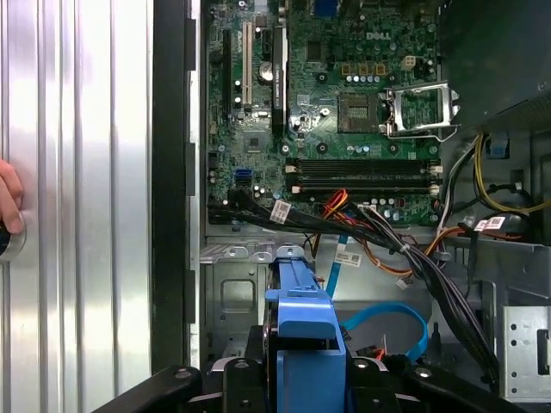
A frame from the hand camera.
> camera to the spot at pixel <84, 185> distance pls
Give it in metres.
0.375
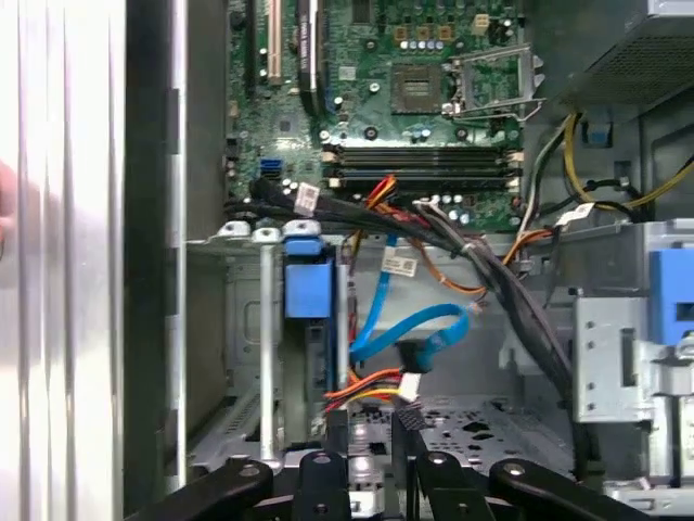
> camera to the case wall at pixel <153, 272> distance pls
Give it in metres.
0.198
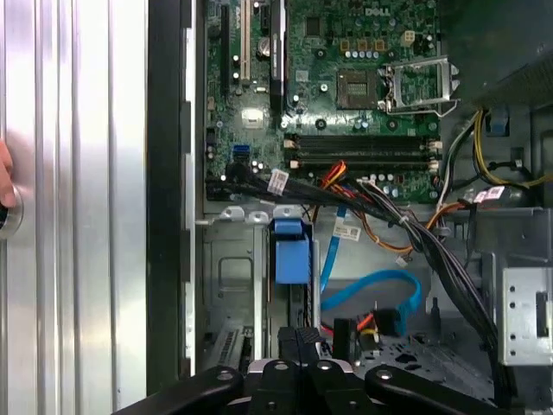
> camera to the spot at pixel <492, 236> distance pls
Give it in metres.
0.274
